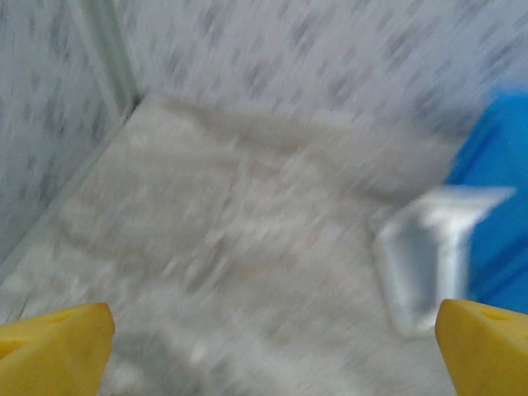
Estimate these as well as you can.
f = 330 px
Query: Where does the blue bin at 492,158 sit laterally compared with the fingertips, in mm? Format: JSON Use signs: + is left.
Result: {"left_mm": -198}
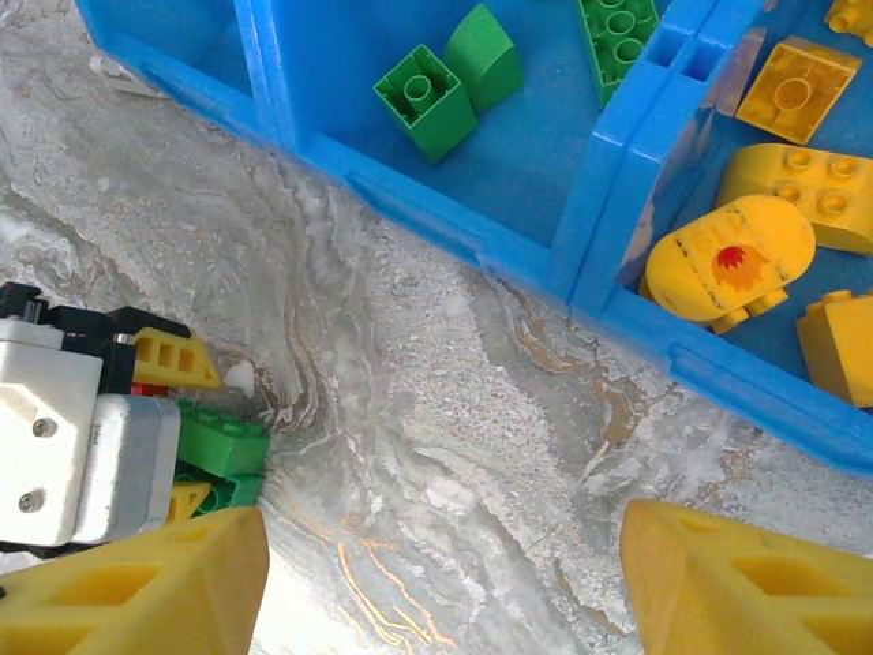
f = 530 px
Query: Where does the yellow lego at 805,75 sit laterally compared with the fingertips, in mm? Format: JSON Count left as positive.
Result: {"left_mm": -154}
